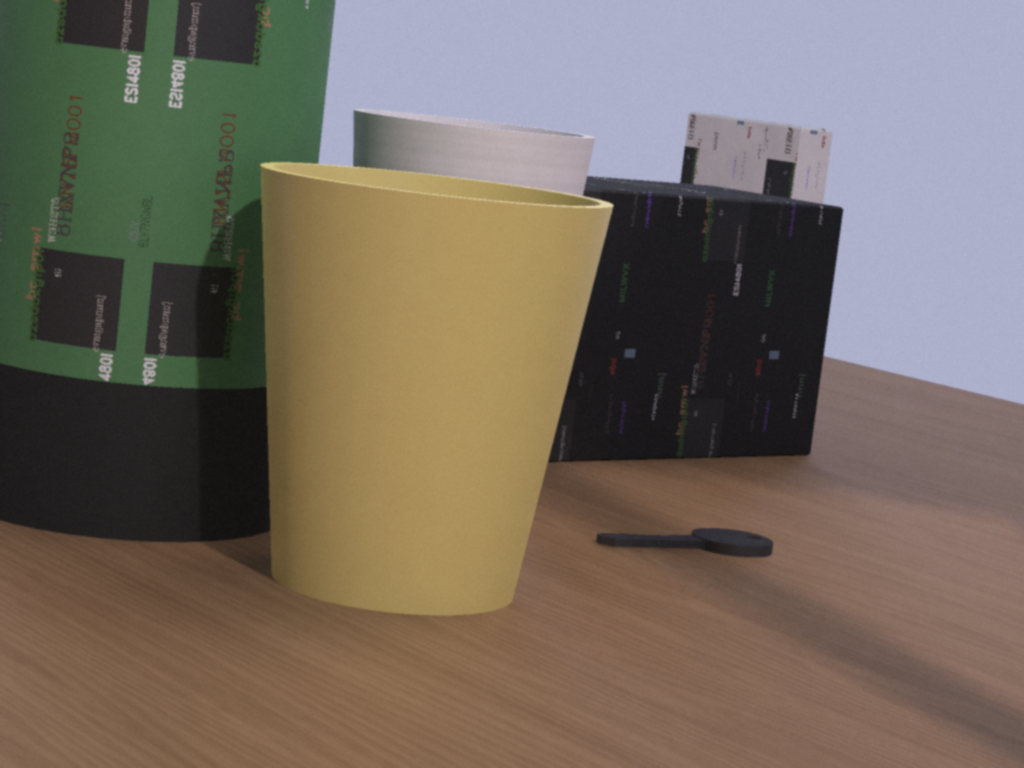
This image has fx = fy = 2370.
Find the distance between the key at (698, 540) and the camera. 67.5cm
Less than 100cm between the lens and the surface at (112, 495)? Yes or no? yes
Figure out the depth difference between the surface at (832, 399) and the closer surface at (294, 1) 44.5cm
Judge whether the cup at (415, 377) lies more than 130cm away from the camera. Yes or no? no
Where along the depth axis is the surface at (212, 87), counting from the camera? 58.9cm
How far from the camera would you say the surface at (255, 29) is? 59.2cm
Tell me how far into the scene the surface at (153, 235) sits, measured from the camera. 59.0cm
